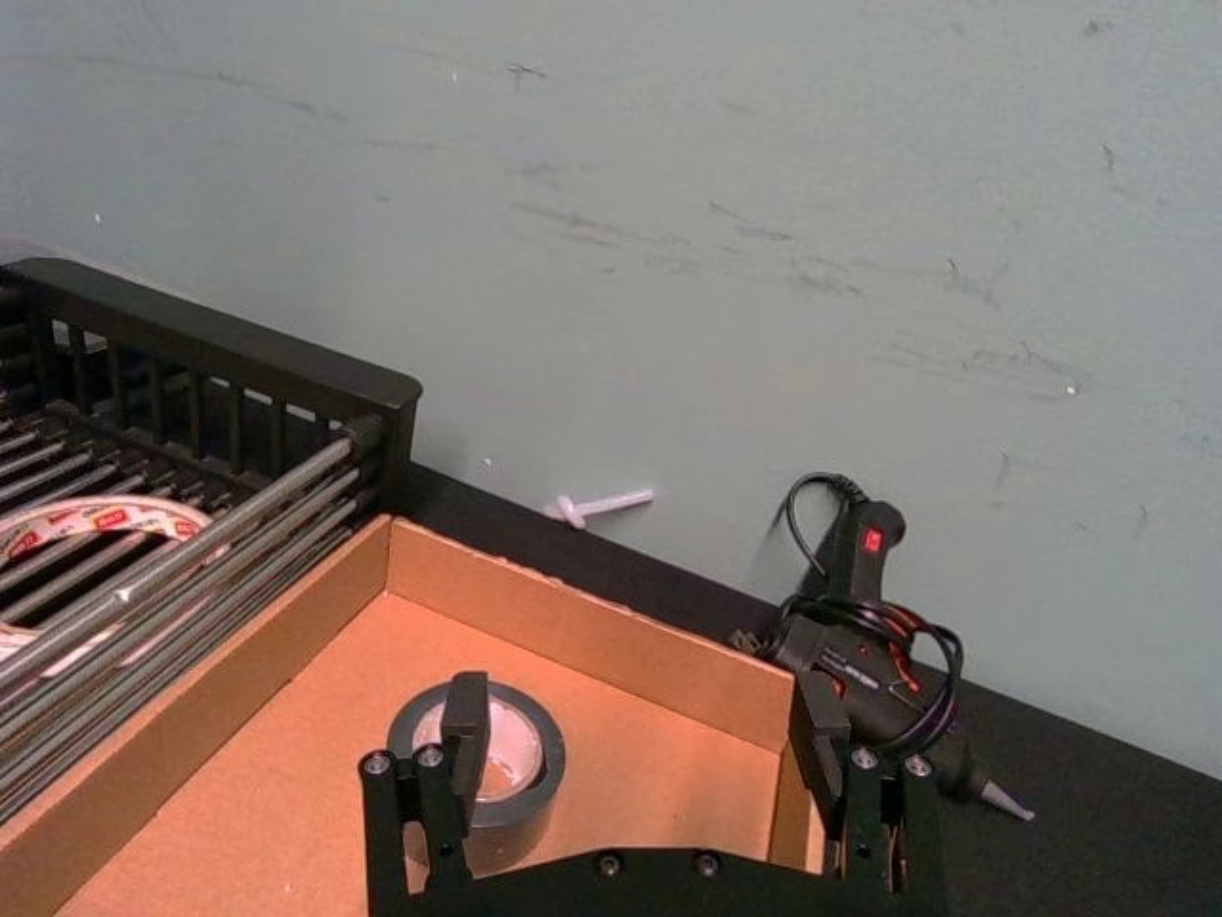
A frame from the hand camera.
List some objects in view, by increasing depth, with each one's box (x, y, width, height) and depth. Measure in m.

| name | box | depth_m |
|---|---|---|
| cardboard box | [0, 518, 821, 399] | 0.246 |
| gray duct tape roll | [388, 682, 177, 193] | 0.254 |
| white red tape roll | [0, 495, 210, 181] | 0.297 |
| black metal dish rack | [0, 258, 422, 256] | 0.391 |
| white plastic screw | [544, 489, 111, 40] | 0.423 |

